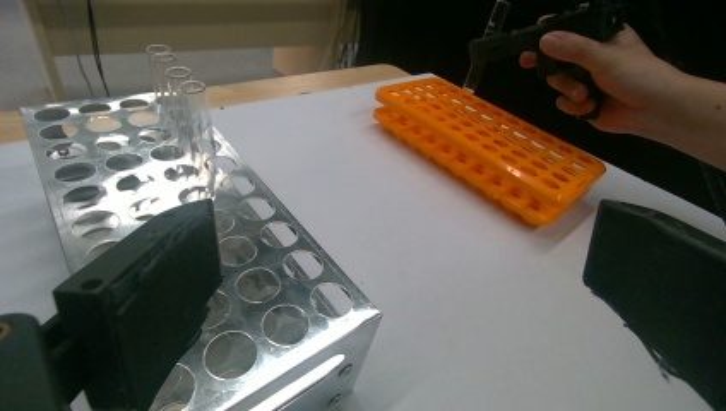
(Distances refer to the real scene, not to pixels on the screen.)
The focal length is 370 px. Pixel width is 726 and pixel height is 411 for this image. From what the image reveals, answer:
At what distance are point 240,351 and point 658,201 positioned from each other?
1.678 feet

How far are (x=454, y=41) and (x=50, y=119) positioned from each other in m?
1.31

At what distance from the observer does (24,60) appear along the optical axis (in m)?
1.85

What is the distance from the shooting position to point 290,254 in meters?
0.18

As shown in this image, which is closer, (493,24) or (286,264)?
(286,264)

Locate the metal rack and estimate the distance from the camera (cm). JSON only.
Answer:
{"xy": [129, 172], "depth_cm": 20.5}

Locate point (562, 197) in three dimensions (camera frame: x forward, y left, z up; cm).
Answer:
(32.5, -17.5, 0.7)

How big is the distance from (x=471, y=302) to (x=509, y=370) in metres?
0.05

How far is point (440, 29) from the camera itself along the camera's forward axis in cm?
134.6

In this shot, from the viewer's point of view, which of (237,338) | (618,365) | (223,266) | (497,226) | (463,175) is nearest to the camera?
(237,338)

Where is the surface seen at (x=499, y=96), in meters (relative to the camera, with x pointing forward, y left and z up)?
(1.232, -0.453, 0.361)

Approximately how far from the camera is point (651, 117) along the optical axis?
1.132ft

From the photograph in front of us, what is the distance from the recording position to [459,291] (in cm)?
28.3

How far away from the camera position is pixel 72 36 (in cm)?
122.4

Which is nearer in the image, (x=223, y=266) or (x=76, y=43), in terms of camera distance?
(x=223, y=266)

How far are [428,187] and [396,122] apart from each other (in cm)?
10.2

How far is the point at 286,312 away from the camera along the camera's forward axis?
0.16 m

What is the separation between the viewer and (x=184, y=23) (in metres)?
1.41
